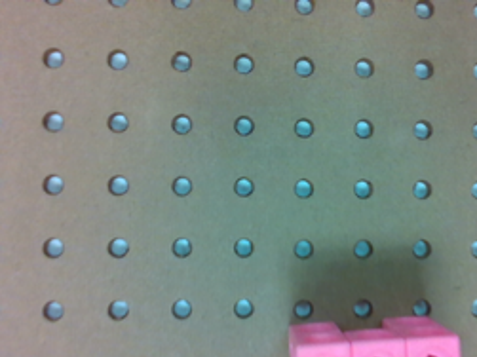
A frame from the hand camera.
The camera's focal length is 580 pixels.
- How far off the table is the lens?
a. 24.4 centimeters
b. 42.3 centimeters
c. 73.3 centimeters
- a.
